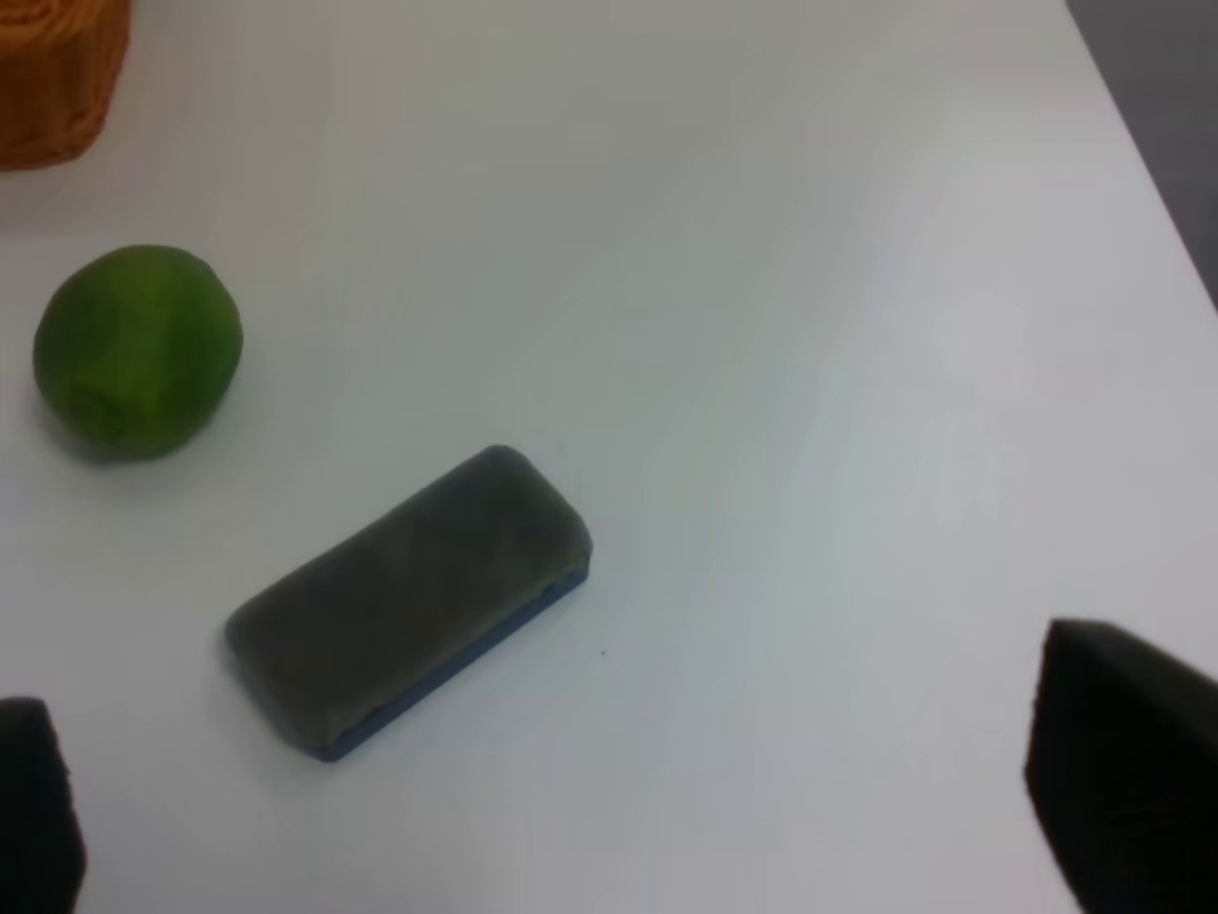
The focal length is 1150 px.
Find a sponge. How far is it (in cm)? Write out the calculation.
Pixel: (408, 596)
Edge pixels: (259, 705), (554, 490)
Size in the image = √((554 − 259)² + (705 − 490)²) = 365 px
Physical size ≈ 10.4 cm
Depth = focal length × physical size / size in the image = 1150 × 10.4 / 365 = 32.8 cm
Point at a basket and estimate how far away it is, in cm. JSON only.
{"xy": [58, 77], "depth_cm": 41.8}
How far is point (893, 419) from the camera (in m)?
0.394
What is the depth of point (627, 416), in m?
0.390
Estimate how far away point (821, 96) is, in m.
0.493
